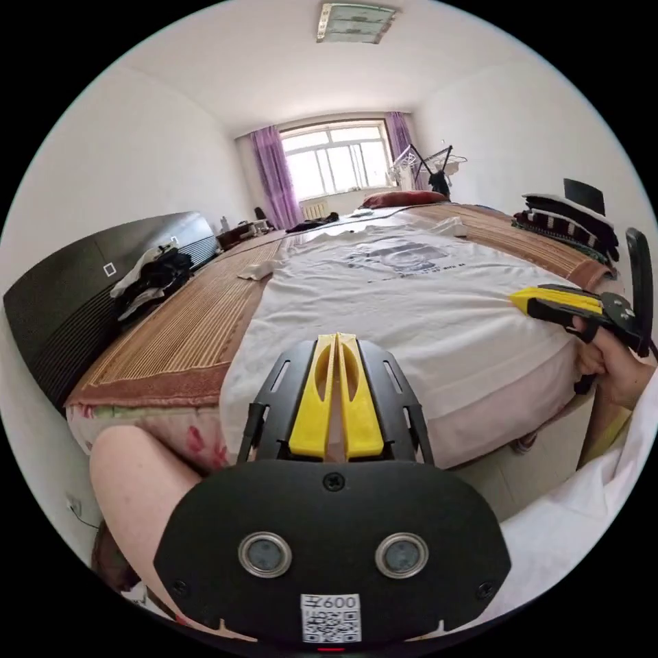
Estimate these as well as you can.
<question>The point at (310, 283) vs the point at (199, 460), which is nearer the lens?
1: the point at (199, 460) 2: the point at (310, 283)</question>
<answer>1</answer>
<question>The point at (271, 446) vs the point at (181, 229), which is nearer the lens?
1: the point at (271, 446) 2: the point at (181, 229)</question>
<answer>1</answer>
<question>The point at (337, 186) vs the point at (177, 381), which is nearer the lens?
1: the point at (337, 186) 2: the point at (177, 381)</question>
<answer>2</answer>
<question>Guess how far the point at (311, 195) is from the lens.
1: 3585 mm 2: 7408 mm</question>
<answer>1</answer>
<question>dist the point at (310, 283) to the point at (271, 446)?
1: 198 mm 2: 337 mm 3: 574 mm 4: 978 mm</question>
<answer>2</answer>
